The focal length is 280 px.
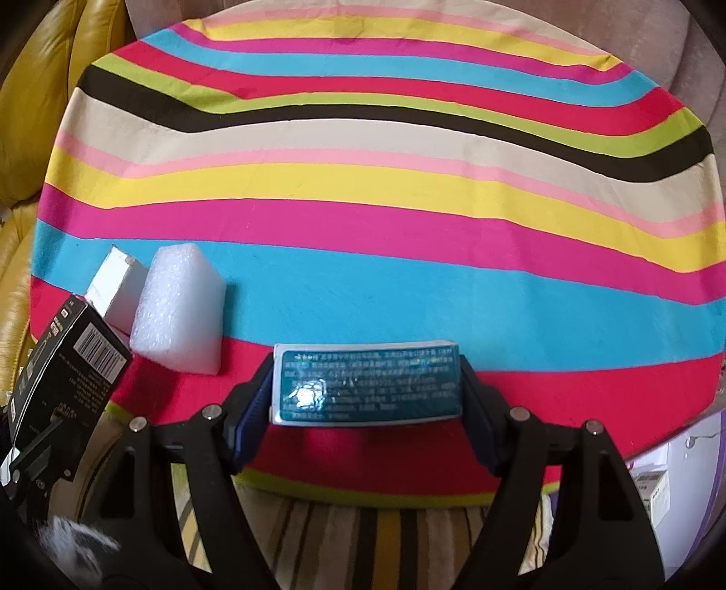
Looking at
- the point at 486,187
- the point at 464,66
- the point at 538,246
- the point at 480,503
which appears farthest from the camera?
the point at 464,66

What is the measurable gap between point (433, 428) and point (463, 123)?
289mm

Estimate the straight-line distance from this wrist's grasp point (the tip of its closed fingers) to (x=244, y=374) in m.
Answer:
0.066

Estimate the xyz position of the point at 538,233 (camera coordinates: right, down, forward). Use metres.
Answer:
(0.128, -0.037, 0.178)

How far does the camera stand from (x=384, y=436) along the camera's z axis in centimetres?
11.5

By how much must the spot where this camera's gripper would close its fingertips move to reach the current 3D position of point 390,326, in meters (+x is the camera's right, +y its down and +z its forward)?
(0.011, -0.014, 0.016)

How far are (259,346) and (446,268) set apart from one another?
11.5 centimetres

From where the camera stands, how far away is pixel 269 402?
0.300 ft

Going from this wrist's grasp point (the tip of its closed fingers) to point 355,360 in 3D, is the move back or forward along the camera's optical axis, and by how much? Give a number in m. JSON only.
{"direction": "back", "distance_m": 0.034}

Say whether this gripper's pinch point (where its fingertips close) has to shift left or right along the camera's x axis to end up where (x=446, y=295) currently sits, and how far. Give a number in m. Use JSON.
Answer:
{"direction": "right", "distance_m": 0.044}

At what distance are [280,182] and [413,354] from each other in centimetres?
17.1

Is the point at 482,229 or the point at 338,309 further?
the point at 482,229

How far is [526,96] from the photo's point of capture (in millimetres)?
296

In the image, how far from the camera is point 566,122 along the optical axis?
27.3 centimetres

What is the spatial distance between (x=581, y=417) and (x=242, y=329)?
0.203m

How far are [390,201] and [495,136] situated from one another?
6.53 inches

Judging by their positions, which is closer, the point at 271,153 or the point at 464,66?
the point at 271,153

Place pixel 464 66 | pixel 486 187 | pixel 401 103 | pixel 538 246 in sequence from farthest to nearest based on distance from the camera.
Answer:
pixel 464 66 > pixel 401 103 > pixel 486 187 > pixel 538 246

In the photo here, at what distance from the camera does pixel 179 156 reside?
23.7 cm

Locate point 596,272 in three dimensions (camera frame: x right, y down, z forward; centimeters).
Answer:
(17.8, -0.9, 16.3)

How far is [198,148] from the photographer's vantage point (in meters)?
0.241

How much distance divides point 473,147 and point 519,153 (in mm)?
54

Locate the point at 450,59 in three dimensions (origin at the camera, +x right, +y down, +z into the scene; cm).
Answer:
(13.2, -35.2, 32.1)

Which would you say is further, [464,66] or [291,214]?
[464,66]

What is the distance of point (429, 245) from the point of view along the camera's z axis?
0.562 ft

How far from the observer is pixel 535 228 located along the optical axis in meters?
0.181

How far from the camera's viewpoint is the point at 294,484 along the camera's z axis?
100 millimetres
